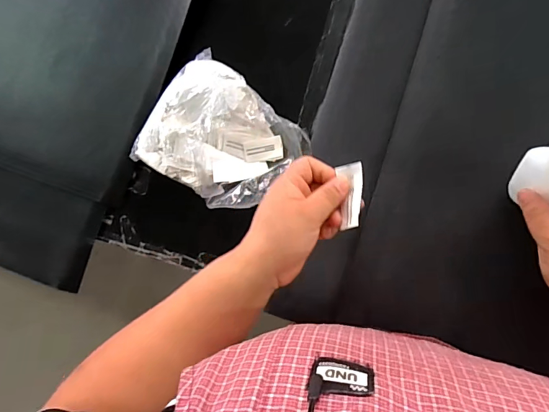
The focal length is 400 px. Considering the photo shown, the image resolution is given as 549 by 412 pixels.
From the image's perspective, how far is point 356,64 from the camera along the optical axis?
0.49 meters

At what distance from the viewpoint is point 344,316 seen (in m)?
0.43

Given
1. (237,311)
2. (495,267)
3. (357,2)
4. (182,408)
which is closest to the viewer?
(182,408)

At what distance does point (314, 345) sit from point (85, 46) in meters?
0.52

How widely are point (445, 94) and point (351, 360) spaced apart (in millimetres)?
327

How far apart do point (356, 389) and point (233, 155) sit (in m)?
0.34

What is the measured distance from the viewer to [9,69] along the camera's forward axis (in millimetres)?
577

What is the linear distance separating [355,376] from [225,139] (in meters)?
0.33

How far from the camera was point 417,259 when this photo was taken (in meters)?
0.43

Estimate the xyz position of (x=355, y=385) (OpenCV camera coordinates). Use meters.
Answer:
(0.047, 0.103, 0.227)

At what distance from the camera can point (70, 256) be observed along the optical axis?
52.7 cm

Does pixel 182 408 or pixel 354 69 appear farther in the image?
pixel 354 69

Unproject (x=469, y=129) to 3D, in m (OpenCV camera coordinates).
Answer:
(0.214, -0.084, 0.432)

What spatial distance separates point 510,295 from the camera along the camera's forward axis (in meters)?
0.40

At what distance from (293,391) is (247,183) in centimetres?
27.7

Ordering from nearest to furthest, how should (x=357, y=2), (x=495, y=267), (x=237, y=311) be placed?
(x=237, y=311) → (x=495, y=267) → (x=357, y=2)

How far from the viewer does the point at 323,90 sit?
502 millimetres

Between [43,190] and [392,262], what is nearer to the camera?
[392,262]

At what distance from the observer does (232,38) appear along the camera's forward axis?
53.0 centimetres

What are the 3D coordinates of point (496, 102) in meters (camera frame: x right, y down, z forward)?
(0.245, -0.115, 0.434)

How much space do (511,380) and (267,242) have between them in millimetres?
198

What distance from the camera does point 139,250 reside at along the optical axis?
1.702ft

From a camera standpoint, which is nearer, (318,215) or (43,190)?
(318,215)
